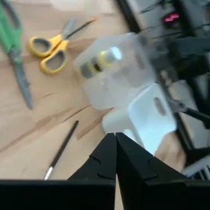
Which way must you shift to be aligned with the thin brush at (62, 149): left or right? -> Going by the photo, left.
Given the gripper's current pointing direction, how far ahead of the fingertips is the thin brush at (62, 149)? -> 7.2in ahead.
